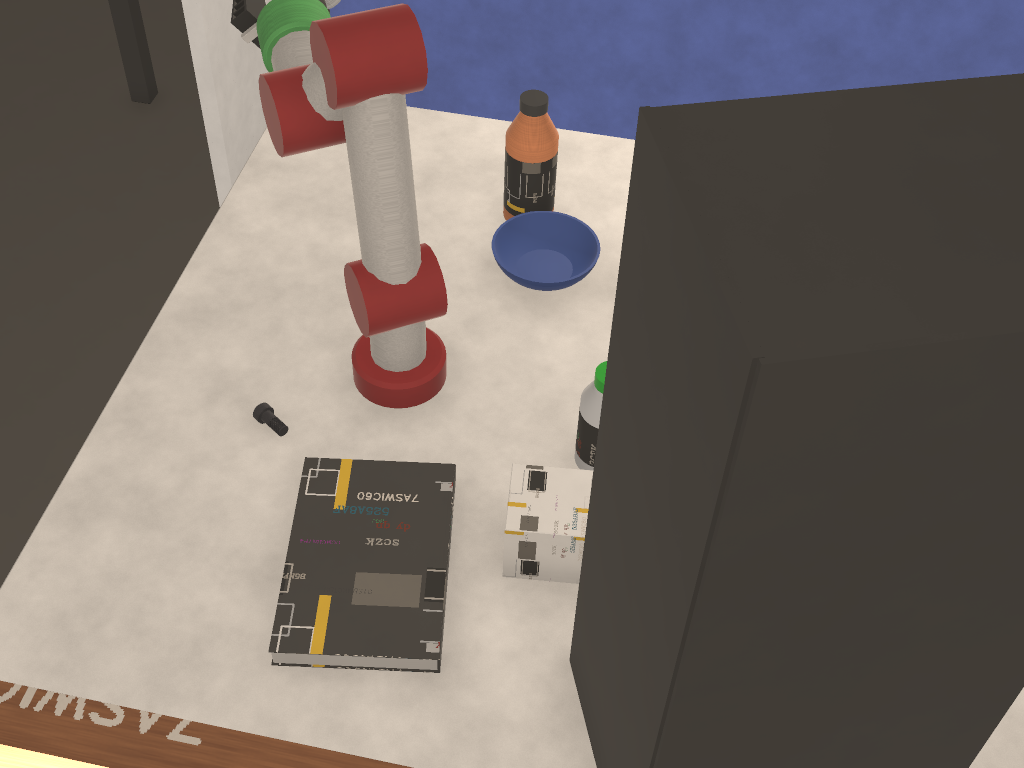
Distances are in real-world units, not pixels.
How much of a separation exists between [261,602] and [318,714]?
0.117 metres

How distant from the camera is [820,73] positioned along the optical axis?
160.5 centimetres

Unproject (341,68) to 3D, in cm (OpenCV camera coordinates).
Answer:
(-13.1, -24.3, 94.9)

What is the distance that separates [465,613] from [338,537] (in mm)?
128

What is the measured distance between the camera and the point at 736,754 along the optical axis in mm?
772

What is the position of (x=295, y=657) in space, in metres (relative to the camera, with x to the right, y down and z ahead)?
(-0.174, 0.220, 0.991)

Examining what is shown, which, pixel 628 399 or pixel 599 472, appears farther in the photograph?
pixel 599 472

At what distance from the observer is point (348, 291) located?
1.142 meters

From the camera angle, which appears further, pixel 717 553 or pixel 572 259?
pixel 572 259

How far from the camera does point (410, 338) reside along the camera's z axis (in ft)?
3.757

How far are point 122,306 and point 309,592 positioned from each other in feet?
5.284

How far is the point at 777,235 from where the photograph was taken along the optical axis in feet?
1.801

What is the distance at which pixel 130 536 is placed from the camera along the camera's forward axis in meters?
1.078

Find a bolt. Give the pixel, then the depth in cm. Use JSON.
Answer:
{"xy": [269, 418], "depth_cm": 115.5}

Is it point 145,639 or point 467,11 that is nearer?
point 145,639

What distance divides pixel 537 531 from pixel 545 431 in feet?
0.597

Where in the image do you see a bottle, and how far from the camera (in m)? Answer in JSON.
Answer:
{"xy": [530, 158], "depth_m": 1.300}

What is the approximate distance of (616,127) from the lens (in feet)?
5.675

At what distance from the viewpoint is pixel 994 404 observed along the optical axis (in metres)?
0.547
